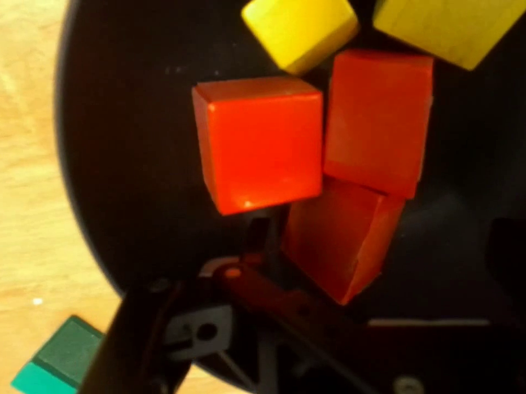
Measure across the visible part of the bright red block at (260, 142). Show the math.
Real size ≈ 3.9 cm
Opposite edges: (200, 150), (322, 134)
Size in pixels = √((322 - 200)² + (150 - 134)²) = 123 px
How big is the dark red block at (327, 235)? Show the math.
Real size ≈ 4.0 cm
Opposite edges: (287, 221), (385, 256)
Size in pixels = √((385 - 287)² + (256 - 221)²) = 104 px
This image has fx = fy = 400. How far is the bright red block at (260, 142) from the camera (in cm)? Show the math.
Distance from the camera = focal length · real size / size in pixels = 400 · 3.9 / 123 = 12.7 cm
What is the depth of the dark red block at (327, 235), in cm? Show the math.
Distance from the camera = focal length · real size / size in pixels = 400 · 4.0 / 104 = 15.4 cm
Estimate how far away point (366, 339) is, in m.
0.080
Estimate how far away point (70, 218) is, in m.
0.193
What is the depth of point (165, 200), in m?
0.133
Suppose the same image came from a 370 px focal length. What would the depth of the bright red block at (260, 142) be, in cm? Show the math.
Distance from the camera = focal length · real size / size in pixels = 370 · 3.9 / 123 = 11.7 cm
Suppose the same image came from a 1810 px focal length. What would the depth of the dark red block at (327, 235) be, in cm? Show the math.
Distance from the camera = focal length · real size / size in pixels = 1810 · 4.0 / 104 = 69.6 cm
